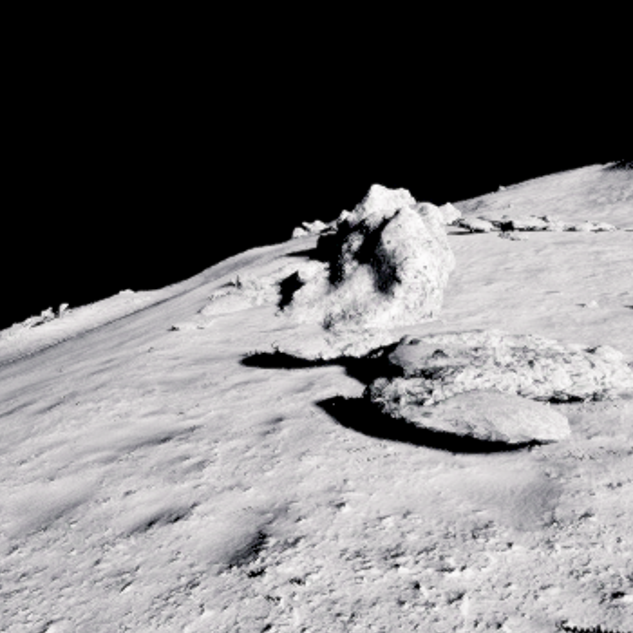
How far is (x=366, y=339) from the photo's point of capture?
9.80m

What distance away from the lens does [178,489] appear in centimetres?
574

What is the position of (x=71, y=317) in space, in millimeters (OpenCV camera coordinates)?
(-20836, 112, 46666)

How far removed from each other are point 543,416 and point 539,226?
62.9 feet

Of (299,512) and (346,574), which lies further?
(299,512)

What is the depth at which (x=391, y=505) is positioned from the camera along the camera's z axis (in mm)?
5047

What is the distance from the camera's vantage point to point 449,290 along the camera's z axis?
51.4 ft

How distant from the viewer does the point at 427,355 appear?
26.4 ft

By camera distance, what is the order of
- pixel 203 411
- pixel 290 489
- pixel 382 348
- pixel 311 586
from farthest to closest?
pixel 382 348, pixel 203 411, pixel 290 489, pixel 311 586

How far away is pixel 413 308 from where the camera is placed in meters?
12.9

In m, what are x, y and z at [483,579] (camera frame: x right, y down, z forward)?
(0.97, 1.58, 4.09)

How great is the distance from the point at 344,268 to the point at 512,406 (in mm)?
8448

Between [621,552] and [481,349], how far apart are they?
3695 mm

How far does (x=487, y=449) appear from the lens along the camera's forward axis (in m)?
6.12

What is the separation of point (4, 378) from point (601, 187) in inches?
3122

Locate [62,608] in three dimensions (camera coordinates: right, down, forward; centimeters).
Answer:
(-176, 197, 404)

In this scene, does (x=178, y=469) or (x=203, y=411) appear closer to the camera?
(x=178, y=469)

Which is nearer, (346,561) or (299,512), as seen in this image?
(346,561)

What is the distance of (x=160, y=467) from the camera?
6.25m

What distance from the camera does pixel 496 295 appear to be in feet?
49.0

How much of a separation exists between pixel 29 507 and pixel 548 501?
4618 mm

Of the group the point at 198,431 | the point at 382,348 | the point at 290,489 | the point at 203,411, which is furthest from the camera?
the point at 382,348

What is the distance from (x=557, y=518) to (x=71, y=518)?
4034 millimetres
